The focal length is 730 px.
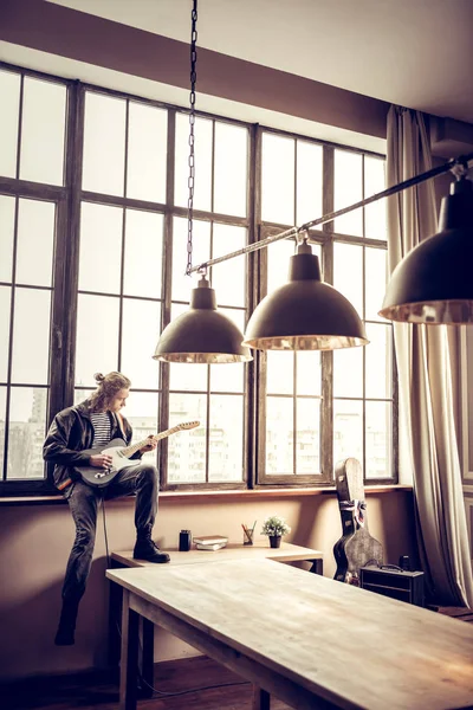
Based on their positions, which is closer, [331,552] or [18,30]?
[18,30]

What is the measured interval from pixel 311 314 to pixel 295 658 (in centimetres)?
103

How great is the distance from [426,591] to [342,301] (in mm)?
3732

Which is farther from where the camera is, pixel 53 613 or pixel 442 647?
pixel 53 613

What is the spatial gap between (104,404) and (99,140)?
1.82 meters

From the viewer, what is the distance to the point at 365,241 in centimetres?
601

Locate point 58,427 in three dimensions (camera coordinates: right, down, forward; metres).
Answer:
(-1.05, 0.43, 4.32)

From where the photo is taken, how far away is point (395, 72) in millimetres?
5109

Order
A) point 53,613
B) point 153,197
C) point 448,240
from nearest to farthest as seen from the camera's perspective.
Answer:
point 448,240 → point 53,613 → point 153,197

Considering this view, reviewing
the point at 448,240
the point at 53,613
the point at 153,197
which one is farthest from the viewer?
the point at 153,197

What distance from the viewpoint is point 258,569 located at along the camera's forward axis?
10.2 feet

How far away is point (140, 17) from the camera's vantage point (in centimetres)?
436

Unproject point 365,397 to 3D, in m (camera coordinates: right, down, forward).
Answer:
(1.05, 0.34, 5.93)

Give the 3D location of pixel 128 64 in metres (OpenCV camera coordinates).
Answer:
(-0.70, -1.89, 4.77)

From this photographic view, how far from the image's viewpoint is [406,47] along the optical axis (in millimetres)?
4754

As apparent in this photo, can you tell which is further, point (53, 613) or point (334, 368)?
point (334, 368)

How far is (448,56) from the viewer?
489cm

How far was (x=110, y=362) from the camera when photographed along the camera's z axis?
486 cm

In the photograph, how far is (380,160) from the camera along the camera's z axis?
20.3 ft

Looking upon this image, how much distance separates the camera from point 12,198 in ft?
15.1

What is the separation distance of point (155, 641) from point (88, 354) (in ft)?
6.13

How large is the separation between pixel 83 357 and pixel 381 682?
341 cm

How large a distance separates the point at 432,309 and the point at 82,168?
130 inches
